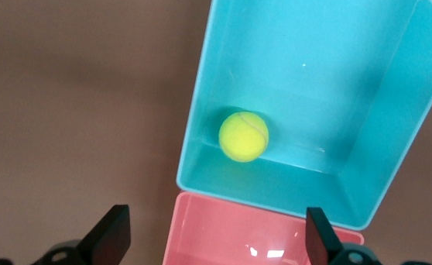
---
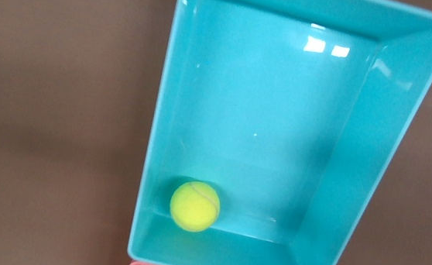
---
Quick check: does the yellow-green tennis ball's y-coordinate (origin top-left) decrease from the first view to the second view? No.
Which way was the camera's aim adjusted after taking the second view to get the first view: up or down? Down.
